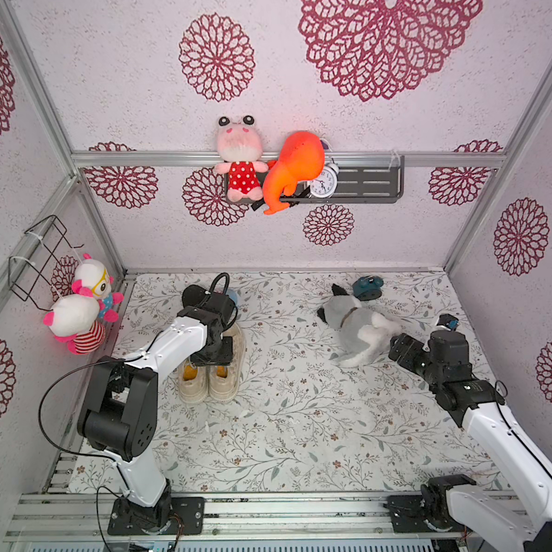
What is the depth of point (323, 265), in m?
1.273
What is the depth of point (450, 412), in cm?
59.6
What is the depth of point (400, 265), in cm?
127.7
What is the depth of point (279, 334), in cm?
106.8
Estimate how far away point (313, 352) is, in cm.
102.8
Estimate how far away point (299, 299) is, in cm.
115.6
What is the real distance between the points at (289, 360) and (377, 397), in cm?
26.1
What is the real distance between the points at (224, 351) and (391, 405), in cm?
46.9
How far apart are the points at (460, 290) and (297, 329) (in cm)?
62.5
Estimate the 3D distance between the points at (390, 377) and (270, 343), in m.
0.357
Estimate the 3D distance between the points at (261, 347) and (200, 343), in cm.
40.5
